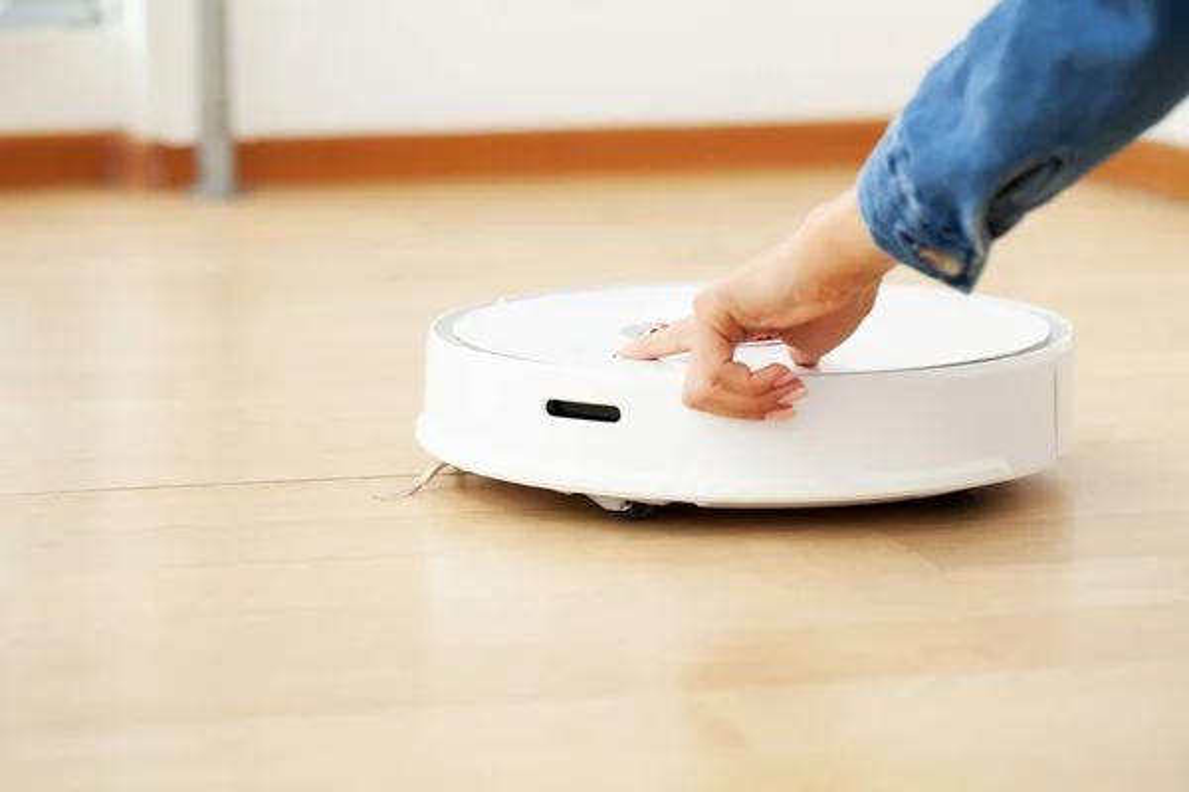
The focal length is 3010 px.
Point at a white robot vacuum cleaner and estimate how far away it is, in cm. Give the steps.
Position in the image: (666, 452)
Edges: (429, 404), (1065, 404)
Span in pixels = 1065 − 429 = 636 px
Actual span ≈ 34.5 cm
Depth = focal length × actual span ÷ span in pixels = 3010 × 34.5 ÷ 636 = 163.3 cm
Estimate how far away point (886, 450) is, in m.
1.612
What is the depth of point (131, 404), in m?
1.949
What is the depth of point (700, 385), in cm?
157.3
